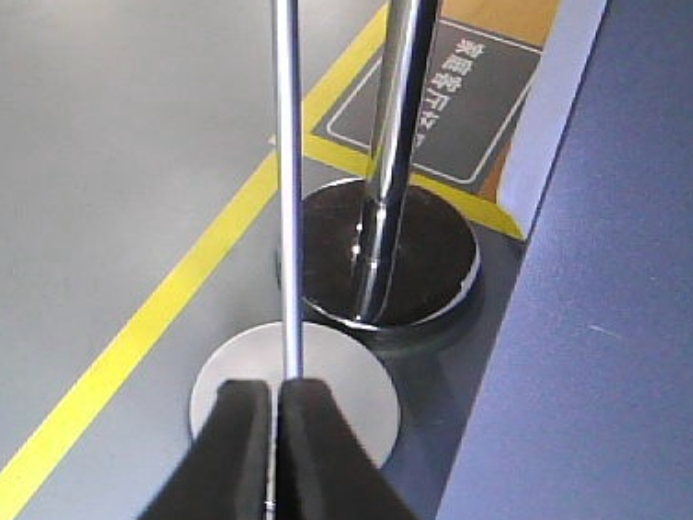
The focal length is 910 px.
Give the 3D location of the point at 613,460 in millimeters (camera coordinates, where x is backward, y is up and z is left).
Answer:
(-681, -142, -188)

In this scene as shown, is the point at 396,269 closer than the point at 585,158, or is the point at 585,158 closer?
the point at 585,158

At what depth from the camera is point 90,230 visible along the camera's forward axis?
134.7cm

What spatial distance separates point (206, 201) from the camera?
1.399m

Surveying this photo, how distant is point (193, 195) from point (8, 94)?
1.381ft

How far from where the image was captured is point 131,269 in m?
1.303

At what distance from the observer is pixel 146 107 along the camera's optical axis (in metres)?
1.538

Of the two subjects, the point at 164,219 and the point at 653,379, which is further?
the point at 164,219

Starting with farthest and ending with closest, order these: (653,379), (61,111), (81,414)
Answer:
(61,111), (81,414), (653,379)

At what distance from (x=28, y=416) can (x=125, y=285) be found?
0.232 m

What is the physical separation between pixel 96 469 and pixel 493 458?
0.554 metres

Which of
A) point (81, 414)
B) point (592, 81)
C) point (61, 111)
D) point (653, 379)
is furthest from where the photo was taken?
point (61, 111)

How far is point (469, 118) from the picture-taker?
1586 mm

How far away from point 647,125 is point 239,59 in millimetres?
1245

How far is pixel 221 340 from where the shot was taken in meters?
1.232

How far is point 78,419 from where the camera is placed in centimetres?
114.9

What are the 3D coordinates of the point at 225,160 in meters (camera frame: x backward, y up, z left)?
(-1.458, 0.161, 0.196)

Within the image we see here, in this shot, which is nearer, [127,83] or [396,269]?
[396,269]

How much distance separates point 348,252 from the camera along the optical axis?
1.281 meters

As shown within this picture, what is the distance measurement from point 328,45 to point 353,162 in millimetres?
327

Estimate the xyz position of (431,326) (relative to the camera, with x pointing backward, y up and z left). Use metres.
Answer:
(-1.248, -0.088, -0.112)

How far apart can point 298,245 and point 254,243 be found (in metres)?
0.466

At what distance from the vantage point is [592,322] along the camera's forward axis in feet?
1.970
